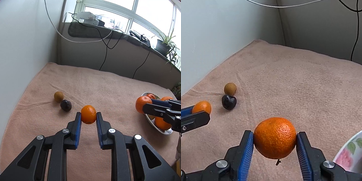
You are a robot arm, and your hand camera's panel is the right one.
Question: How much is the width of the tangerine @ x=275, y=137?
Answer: 3.6 cm wide.

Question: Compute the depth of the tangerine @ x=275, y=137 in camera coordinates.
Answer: It's 11.2 cm away.

